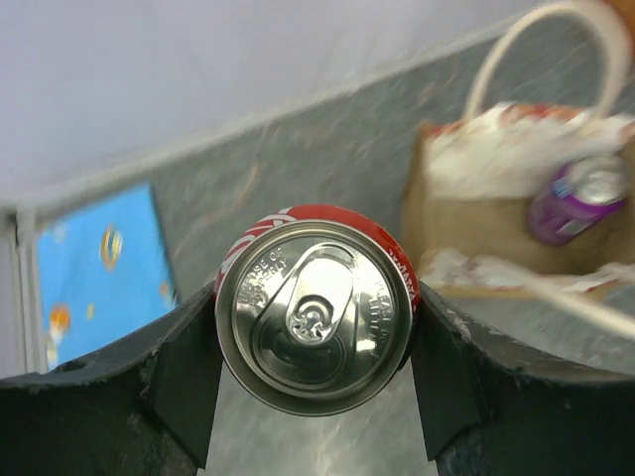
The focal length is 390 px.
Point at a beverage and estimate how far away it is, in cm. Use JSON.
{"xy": [318, 297], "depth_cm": 10.5}
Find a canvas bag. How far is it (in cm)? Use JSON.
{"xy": [479, 168], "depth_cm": 43.5}
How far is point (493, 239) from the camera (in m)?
0.469
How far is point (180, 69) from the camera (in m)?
0.463
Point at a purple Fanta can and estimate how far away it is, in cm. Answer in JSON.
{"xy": [587, 188], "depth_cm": 36.4}
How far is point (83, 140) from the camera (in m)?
0.515
